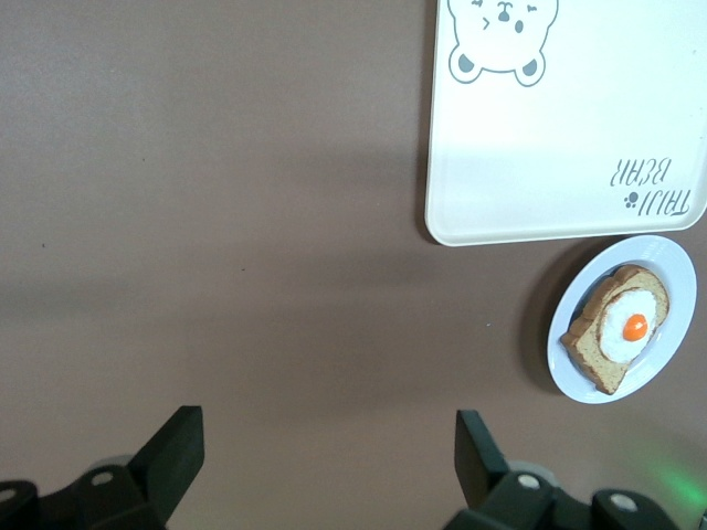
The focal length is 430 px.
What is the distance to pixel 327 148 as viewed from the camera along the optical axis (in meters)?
0.38

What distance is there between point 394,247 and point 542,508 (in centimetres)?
34.2

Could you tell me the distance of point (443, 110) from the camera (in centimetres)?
39.9

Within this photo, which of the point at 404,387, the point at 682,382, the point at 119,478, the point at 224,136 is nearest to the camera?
the point at 119,478

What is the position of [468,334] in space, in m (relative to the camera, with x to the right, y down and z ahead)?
(0.128, 0.073, 0.488)

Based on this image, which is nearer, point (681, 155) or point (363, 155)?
point (363, 155)

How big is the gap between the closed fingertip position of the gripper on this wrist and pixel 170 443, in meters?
0.06

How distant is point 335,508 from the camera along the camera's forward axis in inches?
20.01

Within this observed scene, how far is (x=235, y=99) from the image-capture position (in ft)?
1.14

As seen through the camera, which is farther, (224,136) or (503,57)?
(503,57)

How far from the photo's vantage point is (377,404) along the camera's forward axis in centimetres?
48.1

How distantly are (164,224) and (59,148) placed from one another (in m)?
0.09

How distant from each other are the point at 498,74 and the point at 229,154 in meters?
0.26

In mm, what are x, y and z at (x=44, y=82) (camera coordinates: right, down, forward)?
(-227, -137, 309)

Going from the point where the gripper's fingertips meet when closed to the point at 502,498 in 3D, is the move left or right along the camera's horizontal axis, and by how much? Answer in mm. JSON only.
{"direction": "right", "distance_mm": 44}

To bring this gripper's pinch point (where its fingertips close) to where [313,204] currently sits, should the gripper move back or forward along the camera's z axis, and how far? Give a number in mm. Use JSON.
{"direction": "forward", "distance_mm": 229}

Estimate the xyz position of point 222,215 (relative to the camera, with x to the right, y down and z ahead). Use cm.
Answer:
(-11.7, -4.7, 37.3)

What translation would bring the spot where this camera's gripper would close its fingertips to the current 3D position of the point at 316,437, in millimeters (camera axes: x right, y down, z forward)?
(-34, 123, 306)

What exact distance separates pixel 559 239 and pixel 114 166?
450 millimetres

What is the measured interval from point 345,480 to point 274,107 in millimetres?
413

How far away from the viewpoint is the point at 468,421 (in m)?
0.14

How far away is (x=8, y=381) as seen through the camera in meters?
0.36

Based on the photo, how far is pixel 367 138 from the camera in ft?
1.28

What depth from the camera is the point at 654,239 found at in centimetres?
48.6

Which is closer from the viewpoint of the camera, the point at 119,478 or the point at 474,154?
the point at 119,478

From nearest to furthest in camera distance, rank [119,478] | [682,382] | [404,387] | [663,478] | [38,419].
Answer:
[119,478], [38,419], [404,387], [682,382], [663,478]

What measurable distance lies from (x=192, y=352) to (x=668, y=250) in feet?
1.77
